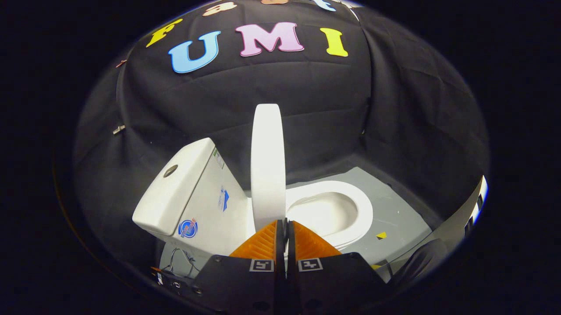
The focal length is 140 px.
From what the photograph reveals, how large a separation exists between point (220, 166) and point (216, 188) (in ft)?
0.36

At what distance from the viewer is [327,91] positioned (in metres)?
0.78

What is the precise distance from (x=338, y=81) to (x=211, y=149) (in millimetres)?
874

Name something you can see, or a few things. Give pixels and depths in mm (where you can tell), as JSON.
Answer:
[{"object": "grey floor", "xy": [399, 210]}, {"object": "open seat", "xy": [350, 205]}, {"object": "dark sleeve", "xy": [420, 258]}, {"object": "tank", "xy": [184, 192], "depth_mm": 232}, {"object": "bowl", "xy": [324, 212]}, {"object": "small yellow marker", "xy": [381, 235], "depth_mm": 615}]

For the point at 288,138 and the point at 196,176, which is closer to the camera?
the point at 196,176

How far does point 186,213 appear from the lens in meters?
0.21

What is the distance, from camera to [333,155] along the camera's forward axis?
1166 millimetres

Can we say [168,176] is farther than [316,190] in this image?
No

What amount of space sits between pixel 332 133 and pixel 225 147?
2.539 feet

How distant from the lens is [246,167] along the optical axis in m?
1.03

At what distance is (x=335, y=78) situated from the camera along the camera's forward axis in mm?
721

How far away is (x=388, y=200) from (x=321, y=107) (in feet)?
3.16

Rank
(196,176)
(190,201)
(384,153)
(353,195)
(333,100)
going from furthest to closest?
(384,153)
(333,100)
(353,195)
(196,176)
(190,201)

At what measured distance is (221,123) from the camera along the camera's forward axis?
2.491 feet

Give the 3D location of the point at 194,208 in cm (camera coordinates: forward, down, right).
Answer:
(24.5, 12.3, -19.8)

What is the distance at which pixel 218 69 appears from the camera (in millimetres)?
540

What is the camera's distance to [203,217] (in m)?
0.26

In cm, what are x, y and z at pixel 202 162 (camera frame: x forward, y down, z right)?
(34.3, 0.6, -22.6)
